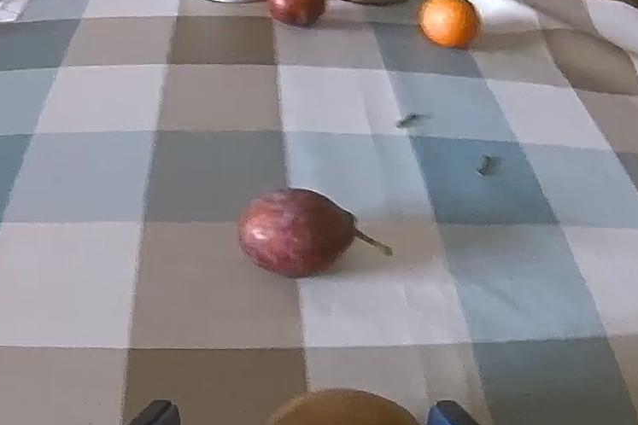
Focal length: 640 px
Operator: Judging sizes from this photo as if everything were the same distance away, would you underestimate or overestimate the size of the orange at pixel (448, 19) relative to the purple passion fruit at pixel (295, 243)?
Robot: underestimate
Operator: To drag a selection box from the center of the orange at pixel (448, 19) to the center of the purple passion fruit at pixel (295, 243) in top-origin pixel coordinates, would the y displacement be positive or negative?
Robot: positive
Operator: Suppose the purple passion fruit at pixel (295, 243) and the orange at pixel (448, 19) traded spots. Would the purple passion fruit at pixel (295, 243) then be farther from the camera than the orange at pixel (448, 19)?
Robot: yes
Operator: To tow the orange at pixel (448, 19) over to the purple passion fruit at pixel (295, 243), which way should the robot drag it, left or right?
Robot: left
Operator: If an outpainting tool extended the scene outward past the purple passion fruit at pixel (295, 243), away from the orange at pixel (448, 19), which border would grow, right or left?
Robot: left
